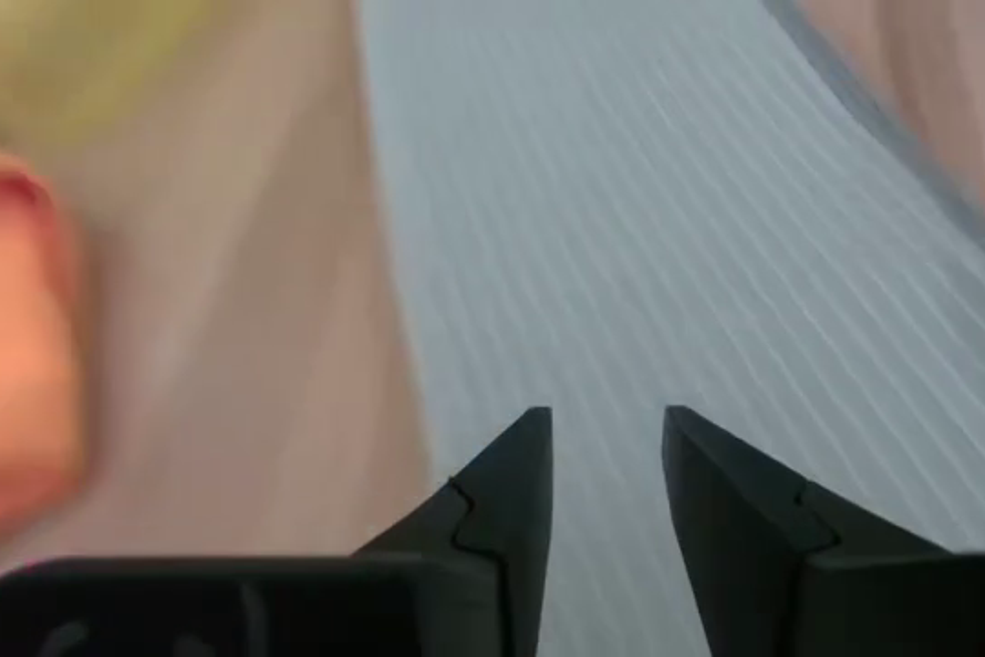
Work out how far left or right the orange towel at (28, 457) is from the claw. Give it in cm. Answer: 16.0 centimeters left
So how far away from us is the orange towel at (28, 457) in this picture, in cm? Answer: 16.5 centimeters
